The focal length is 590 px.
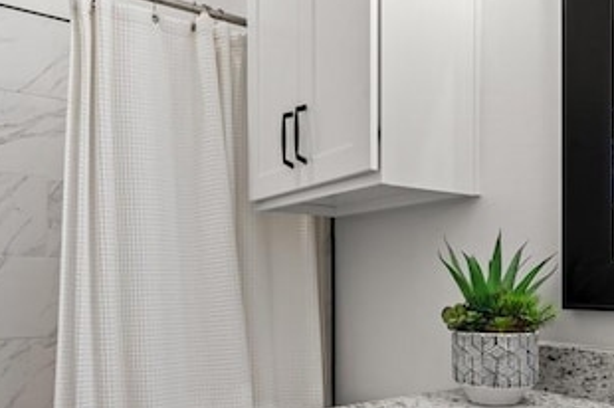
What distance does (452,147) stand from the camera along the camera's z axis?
135 cm

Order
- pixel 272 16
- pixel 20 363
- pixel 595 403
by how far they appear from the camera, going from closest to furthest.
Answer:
pixel 595 403, pixel 272 16, pixel 20 363

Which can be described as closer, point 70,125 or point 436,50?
point 436,50

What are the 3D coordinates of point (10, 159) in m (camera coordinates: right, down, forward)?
(-1.07, -0.15, 2.29)

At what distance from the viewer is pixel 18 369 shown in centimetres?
218

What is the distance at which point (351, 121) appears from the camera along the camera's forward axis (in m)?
1.29

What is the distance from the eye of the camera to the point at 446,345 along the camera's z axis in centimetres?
142

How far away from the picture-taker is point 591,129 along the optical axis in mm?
1124

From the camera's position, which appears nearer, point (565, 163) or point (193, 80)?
point (565, 163)

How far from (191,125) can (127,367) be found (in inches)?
26.9

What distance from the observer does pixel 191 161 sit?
1.70 meters

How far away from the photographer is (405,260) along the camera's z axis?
5.23 feet

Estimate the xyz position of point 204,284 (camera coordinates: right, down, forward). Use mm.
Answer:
(-277, 227, 1635)

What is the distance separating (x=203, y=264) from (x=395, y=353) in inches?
23.3

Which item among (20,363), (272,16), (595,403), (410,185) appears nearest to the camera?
(595,403)

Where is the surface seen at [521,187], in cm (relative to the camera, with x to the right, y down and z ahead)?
(48, -3, 128)

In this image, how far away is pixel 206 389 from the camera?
62.3 inches

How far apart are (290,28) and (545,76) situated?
2.05 ft

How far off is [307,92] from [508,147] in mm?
484

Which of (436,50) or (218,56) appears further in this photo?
(218,56)

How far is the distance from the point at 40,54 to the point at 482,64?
1711 millimetres

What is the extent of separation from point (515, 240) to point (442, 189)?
200mm

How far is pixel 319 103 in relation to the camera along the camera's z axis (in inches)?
55.1
